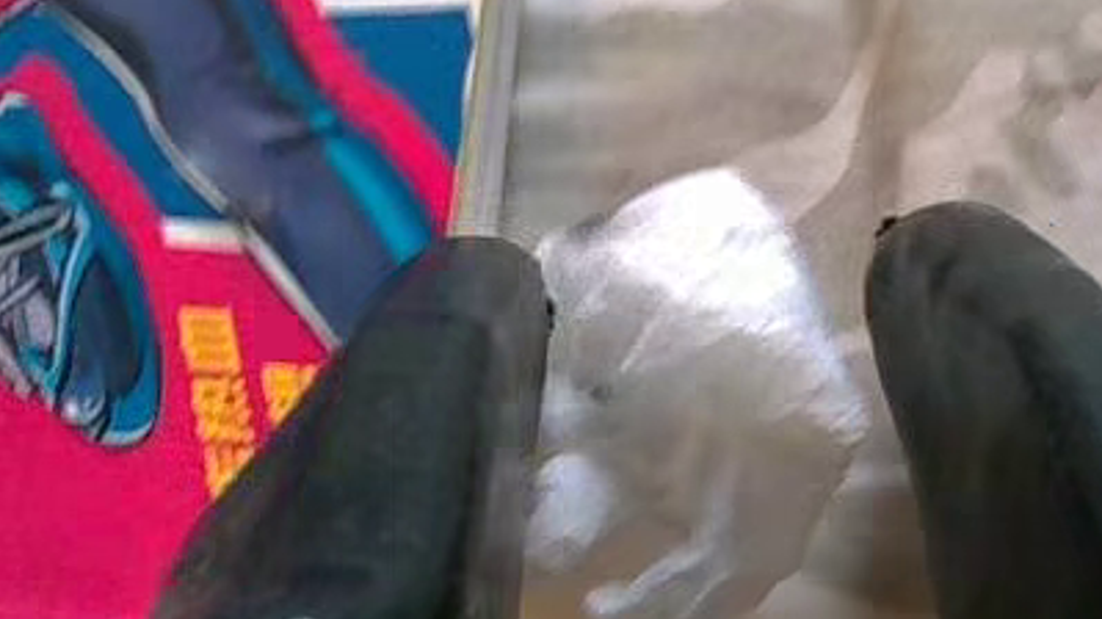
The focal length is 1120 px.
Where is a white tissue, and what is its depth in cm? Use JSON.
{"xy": [705, 407], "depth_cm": 10.8}
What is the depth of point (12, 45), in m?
0.13
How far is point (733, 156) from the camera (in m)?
0.12
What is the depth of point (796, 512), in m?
0.11
